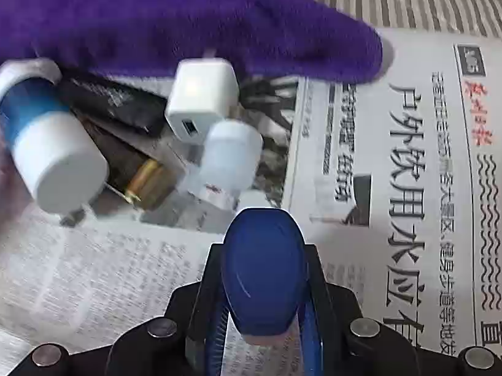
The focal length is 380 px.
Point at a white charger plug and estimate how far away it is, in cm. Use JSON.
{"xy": [200, 99], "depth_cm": 15.3}
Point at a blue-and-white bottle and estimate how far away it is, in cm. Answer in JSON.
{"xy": [44, 136], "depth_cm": 13.2}
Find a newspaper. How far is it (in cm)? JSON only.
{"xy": [409, 172], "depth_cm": 14.9}
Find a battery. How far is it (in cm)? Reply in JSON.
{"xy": [145, 182], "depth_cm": 15.6}
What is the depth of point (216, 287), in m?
0.091
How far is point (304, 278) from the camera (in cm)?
9.1
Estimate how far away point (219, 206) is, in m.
0.156
